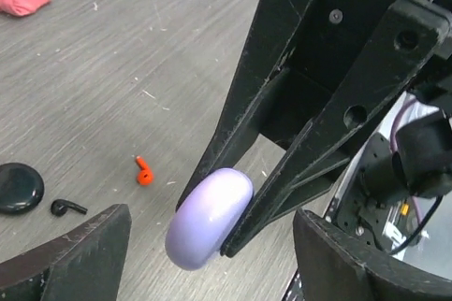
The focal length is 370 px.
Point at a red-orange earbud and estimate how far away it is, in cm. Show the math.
Pixel: (145, 175)
Edges: (144, 160), (145, 185)
Span in pixels = √((145 − 144)² + (185 − 160)²) = 25 px
True span ≈ 2.7 cm
Depth = focal length × true span ÷ span in pixels = 370 × 2.7 ÷ 25 = 40.0 cm
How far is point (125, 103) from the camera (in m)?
0.419
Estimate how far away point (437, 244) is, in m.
0.540
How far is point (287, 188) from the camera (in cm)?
15.7
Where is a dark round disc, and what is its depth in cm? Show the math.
Pixel: (14, 186)
Edges: (13, 163), (13, 214)
Span in pixels = 214 − 163 = 51 px
True span ≈ 4.6 cm
Depth = focal length × true span ÷ span in pixels = 370 × 4.6 ÷ 51 = 33.4 cm
